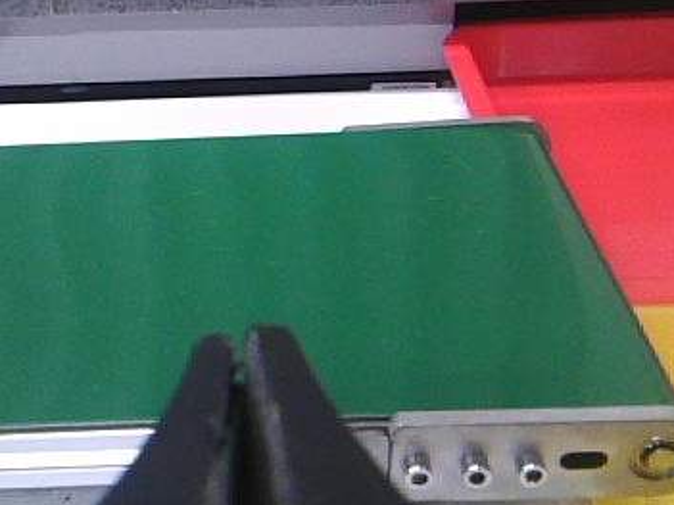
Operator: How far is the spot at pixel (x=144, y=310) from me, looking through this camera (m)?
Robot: It's about 0.283 metres away.
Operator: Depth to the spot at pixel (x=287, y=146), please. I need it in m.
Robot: The spot at pixel (x=287, y=146) sits about 0.358 metres away.
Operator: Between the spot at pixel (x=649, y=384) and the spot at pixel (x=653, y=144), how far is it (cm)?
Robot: Close to 25.9 centimetres.
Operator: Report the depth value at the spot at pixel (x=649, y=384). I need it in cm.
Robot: 26.0 centimetres.
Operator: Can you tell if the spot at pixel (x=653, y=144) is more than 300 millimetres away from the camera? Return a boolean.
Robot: True
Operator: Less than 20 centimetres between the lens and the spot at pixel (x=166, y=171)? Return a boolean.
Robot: False
